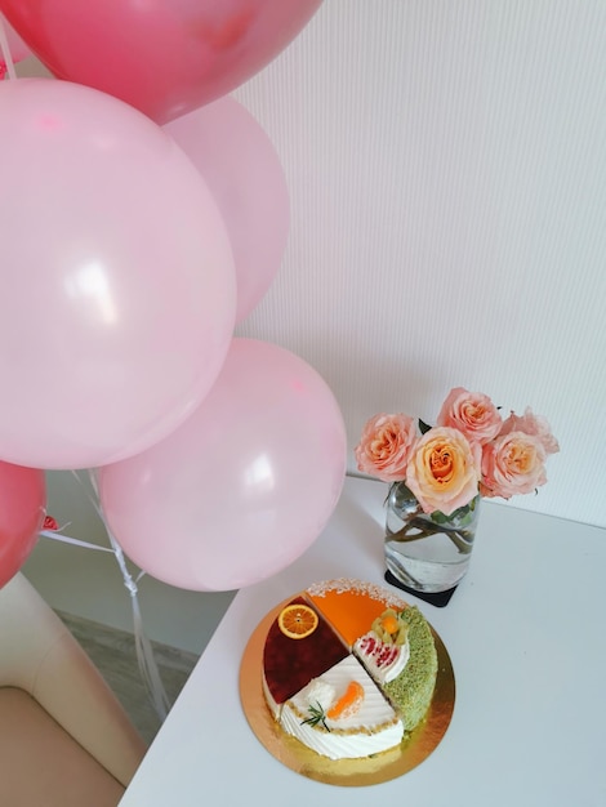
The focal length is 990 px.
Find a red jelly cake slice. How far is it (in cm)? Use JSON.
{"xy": [298, 651], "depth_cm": 117.9}
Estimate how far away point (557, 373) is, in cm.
127.6
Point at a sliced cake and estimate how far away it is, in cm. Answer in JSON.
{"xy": [348, 668], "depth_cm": 114.0}
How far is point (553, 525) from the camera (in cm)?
138.0
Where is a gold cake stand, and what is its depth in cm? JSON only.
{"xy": [343, 767], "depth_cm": 110.2}
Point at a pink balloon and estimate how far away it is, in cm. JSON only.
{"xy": [235, 476], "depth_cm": 99.8}
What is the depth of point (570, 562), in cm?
131.9
